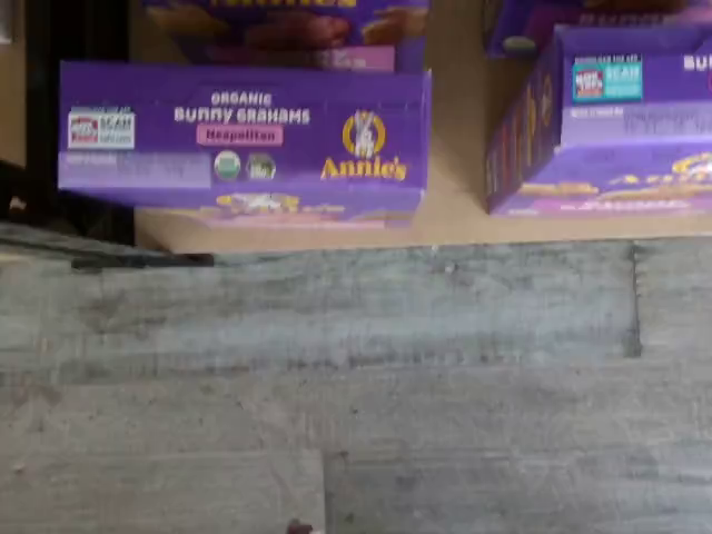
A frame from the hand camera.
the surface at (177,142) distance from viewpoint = 25 centimeters
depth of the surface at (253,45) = 36 centimeters
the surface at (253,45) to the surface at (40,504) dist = 39 centimeters
